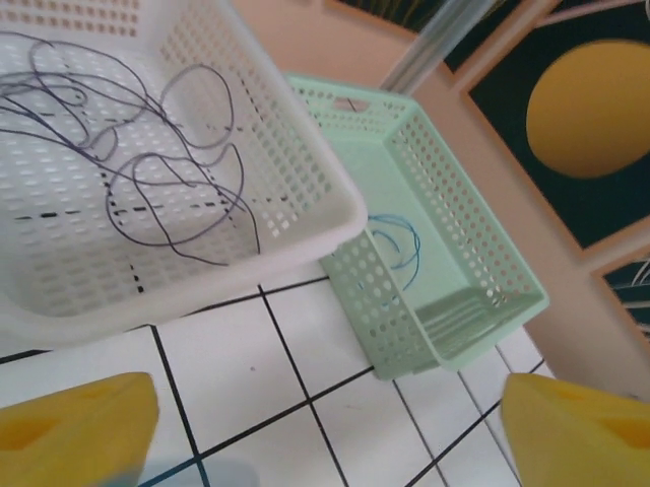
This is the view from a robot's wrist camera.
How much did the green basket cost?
The photo doesn't show the basket's price, so I can't tell.

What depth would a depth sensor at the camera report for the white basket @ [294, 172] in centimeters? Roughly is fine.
36

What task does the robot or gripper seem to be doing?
It seems to be sorting or moving cords between the two baskets.

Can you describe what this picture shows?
A white plastic basket with tangled dark cords and a pale green basket with a blue cord sit on a white tiled surface, with yellow gripper fingers at the bottom edge and a wall with dark decorated panels behind.

